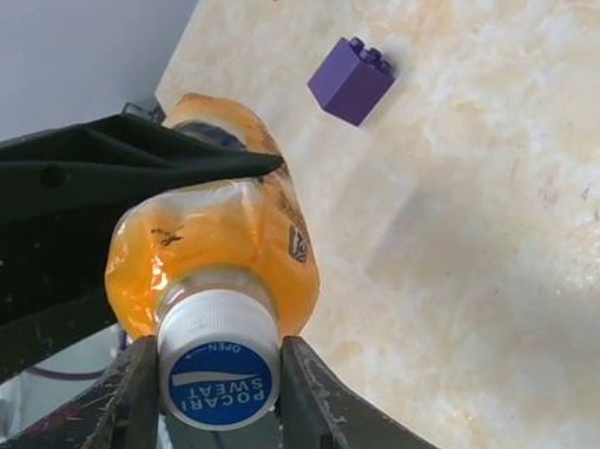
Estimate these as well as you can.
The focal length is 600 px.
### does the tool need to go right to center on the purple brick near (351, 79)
yep

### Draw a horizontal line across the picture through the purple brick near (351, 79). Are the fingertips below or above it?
Below.

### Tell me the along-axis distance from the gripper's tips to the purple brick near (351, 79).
Roughly 24.4 cm.

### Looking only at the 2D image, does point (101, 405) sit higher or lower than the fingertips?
Lower.

